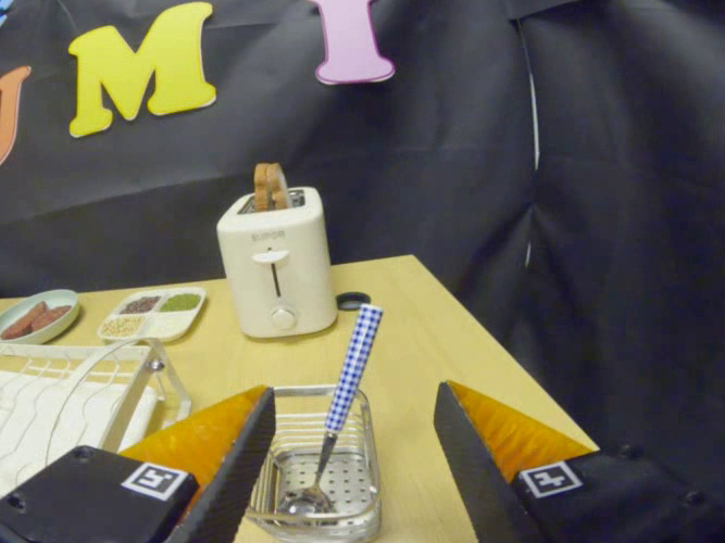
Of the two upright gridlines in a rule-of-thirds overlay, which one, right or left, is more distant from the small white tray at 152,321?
right

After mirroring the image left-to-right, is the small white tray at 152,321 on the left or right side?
right

